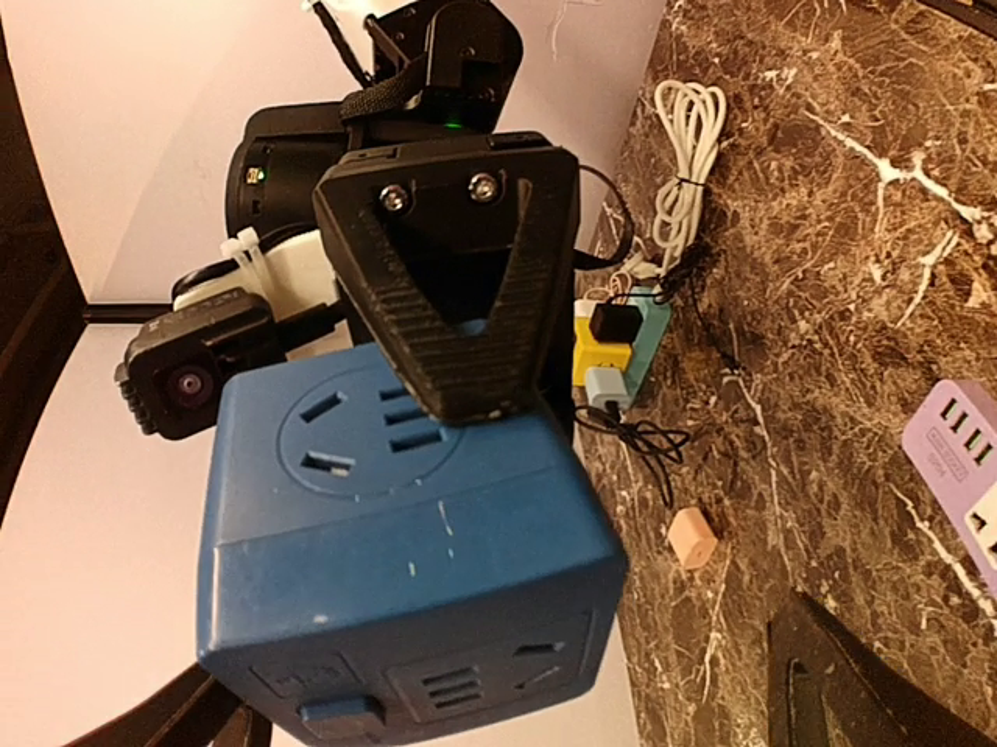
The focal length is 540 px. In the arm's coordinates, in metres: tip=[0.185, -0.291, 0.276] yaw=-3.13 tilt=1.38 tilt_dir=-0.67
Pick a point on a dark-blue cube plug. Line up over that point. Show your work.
Dark-blue cube plug: pixel (410, 582)
Going straight down, the gripper lands: right of the picture
Gap right in the picture ≈ 0.031 m (as if seen from straight overhead; perspective puts the point's pixel left of the landing spot)
Gap up in the picture ≈ 0.020 m
Picture right, in the arm's axes = (cos(yaw), sin(yaw)) = (cos(-3.13), sin(-3.13)) = (-1.000, -0.012)
Picture up, in the arm's axes = (-sin(yaw), cos(yaw)) = (0.012, -1.000)
Move = gap right · picture right + gap up · picture up = 0.031 · (-1.000, -0.012) + 0.020 · (0.012, -1.000) = (-0.031, -0.020) m
New position = tip + move = (0.185, -0.291) + (-0.031, -0.020) = (0.154, -0.311) m
Length of the move = √((-0.031)² + (-0.020)²) = 0.037 m
Lined up before moving (within 0.02 m)? 0.037 ≥ 0.02, so no
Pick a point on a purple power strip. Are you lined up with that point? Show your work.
Purple power strip: pixel (951, 427)
Going straight down, the gripper lands: right of the picture
Gap right in the picture ≈ -0.049 m
Gap up in the picture ≈ 0.051 m
Picture right, in the arm's axes = (cos(yaw), sin(yaw)) = (cos(-3.13), sin(-3.13)) = (-1.000, -0.012)
Picture up, in the arm's axes = (-sin(yaw), cos(yaw)) = (0.012, -1.000)
Move = gap right · picture right + gap up · picture up = -0.049 · (-1.000, -0.012) + 0.051 · (0.012, -1.000) = (0.050, -0.050) m
New position = tip + move = (0.185, -0.291) + (0.050, -0.050) = (0.235, -0.341) m
Length of the move = √(0.050² + (-0.050)²) = 0.071 m
Lined up (within 0.02 m)? 0.071 ≥ 0.02, so no
